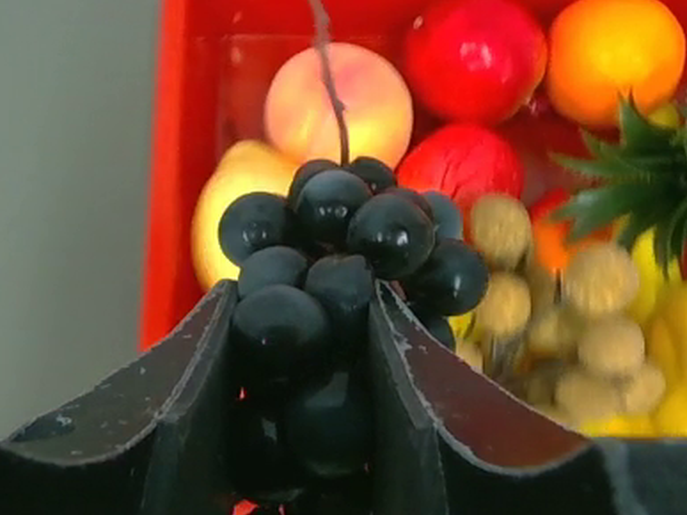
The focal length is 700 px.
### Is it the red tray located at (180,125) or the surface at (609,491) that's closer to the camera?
The surface at (609,491)

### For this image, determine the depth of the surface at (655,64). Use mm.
355 mm

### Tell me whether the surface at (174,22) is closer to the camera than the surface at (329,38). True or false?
True

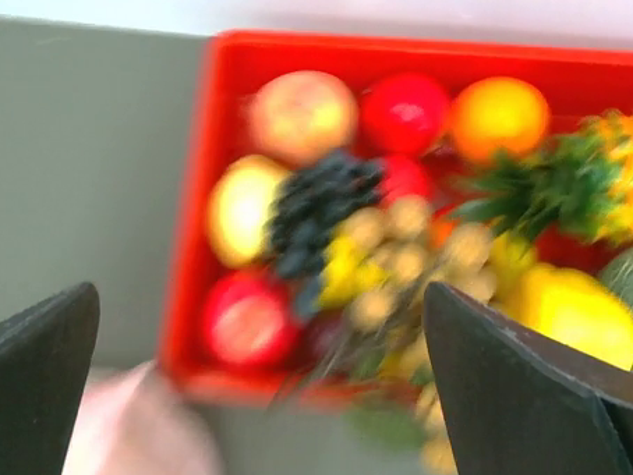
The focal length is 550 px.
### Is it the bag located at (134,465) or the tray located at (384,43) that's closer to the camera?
The bag

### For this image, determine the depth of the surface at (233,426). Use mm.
432 mm

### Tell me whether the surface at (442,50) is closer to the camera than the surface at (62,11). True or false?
True

